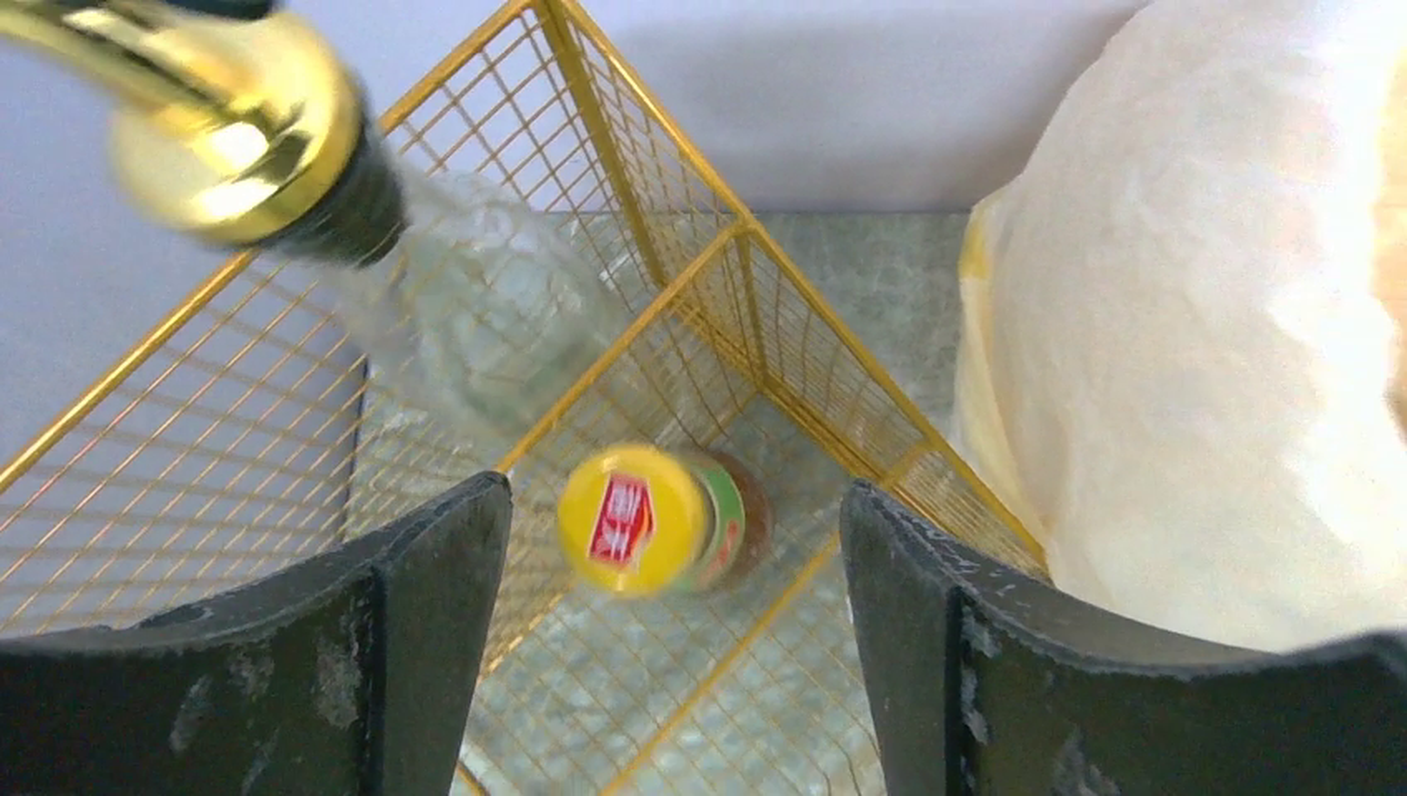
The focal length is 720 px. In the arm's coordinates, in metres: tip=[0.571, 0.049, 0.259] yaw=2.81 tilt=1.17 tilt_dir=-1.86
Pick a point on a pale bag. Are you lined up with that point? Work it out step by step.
Pale bag: at (1185, 373)
Going straight down, the gripper lands at: (676, 491)
Offset right in the picture ≈ 0.104 m
Offset up in the picture ≈ 0.022 m
Picture right, in the arm's axes = (cos(yaw), sin(yaw)) = (cos(2.81), sin(2.81)) = (-0.946, 0.326)
Picture up, in the arm's axes = (-sin(yaw), cos(yaw)) = (-0.326, -0.946)
Move = offset right × picture right + offset up × picture up = 0.104 × (-0.946, 0.326) + 0.022 × (-0.326, -0.946) = (-0.106, 0.013) m
New position = tip + move = (0.571, 0.049) + (-0.106, 0.013) = (0.465, 0.062) m
Distance to move = √((-0.106)² + 0.013²) = 0.107 m
Lined up (within 0.02 m)? 0.107 ≥ 0.02, so no
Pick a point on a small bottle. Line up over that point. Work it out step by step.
Small bottle: at (661, 513)
Going straight down, the gripper lands at: (676, 491)
Offset right in the picture ≈ -0.003 m
Offset up in the picture ≈ -0.004 m
Picture right, in the arm's axes = (cos(yaw), sin(yaw)) = (cos(2.81), sin(2.81)) = (-0.946, 0.326)
Picture up, in the arm's axes = (-sin(yaw), cos(yaw)) = (-0.326, -0.946)
Move = offset right × picture right + offset up × picture up = -0.003 × (-0.946, 0.326) + (-0.004) × (-0.326, -0.946) = (0.004, 0.003) m
New position = tip + move = (0.571, 0.049) + (0.004, 0.003) = (0.575, 0.052) m
Distance to move = √(0.004² + 0.003²) = 0.005 m
Lined up already (within 0.02 m)? 0.005 < 0.02, so yes
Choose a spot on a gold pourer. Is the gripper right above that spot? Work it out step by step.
Gold pourer: at (251, 165)
Going straight down, the gripper lands at: (676, 491)
Offset right in the picture ≈ -0.051 m
Offset up in the picture ≈ 0.034 m
Picture right, in the arm's axes = (cos(yaw), sin(yaw)) = (cos(2.81), sin(2.81)) = (-0.946, 0.326)
Picture up, in the arm's axes = (-sin(yaw), cos(yaw)) = (-0.326, -0.946)
Move = offset right × picture right + offset up × picture up = -0.051 × (-0.946, 0.326) + 0.034 × (-0.326, -0.946) = (0.037, -0.049) m
New position = tip + move = (0.571, 0.049) + (0.037, -0.049) = (0.608, 0.000) m
Distance to move = √(0.037² + (-0.049)²) = 0.061 m
Lined up (within 0.02 m)? 0.061 ≥ 0.02, so no
